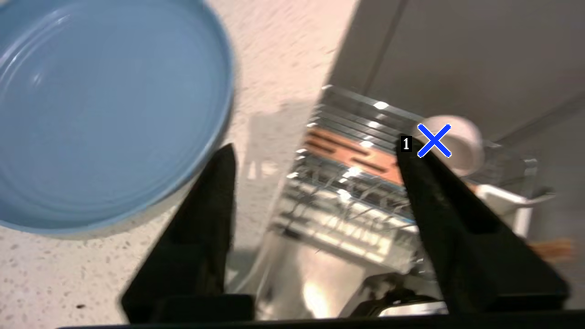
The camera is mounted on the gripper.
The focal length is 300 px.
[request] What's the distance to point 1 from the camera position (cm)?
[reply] Its depth is about 45.4 cm.
